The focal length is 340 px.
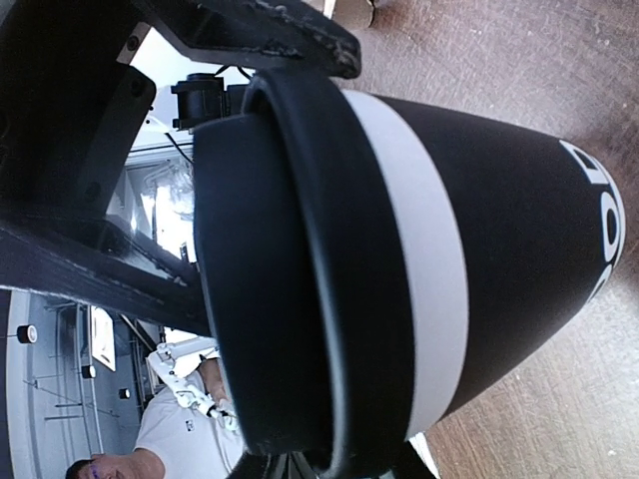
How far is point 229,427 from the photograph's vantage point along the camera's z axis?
0.909 meters

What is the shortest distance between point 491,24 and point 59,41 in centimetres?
16.3

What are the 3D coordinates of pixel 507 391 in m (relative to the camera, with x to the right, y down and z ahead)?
(0.094, 0.079, 0.144)

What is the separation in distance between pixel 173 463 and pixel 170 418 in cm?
15.3

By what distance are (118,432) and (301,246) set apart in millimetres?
4684

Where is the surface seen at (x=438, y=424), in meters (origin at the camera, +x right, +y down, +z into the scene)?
(0.080, 0.131, 0.203)

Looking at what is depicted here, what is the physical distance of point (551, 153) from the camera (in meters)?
0.066

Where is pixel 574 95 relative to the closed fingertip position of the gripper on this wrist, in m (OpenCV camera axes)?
(0.090, -0.106, 0.001)

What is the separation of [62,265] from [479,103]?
0.166m

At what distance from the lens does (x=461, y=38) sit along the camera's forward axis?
5.42 inches

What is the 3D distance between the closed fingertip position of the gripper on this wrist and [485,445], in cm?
13.4

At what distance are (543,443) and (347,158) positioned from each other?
171mm

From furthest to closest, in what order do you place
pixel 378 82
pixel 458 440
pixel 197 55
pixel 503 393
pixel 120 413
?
pixel 120 413, pixel 378 82, pixel 458 440, pixel 503 393, pixel 197 55

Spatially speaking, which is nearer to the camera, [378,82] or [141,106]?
[141,106]

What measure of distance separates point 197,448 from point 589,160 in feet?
3.726

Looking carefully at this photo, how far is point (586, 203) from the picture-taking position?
2.53 inches

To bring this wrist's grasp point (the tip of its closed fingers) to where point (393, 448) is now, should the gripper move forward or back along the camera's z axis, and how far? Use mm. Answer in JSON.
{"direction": "back", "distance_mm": 52}

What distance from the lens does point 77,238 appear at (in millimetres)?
73

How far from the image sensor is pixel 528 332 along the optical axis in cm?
5.3

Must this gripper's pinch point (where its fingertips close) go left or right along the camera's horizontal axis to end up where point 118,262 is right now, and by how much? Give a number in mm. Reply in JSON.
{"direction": "left", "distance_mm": 45}

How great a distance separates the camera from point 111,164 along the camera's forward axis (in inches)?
4.07

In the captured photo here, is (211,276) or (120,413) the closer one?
(211,276)

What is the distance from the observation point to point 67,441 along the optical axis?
2.411 meters

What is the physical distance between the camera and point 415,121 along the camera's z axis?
0.049 m

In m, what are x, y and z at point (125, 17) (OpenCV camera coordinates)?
(-0.063, -0.069, 0.078)

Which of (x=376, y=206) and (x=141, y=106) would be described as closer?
(x=376, y=206)

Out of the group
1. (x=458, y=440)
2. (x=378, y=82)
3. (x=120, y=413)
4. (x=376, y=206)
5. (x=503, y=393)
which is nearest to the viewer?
(x=376, y=206)
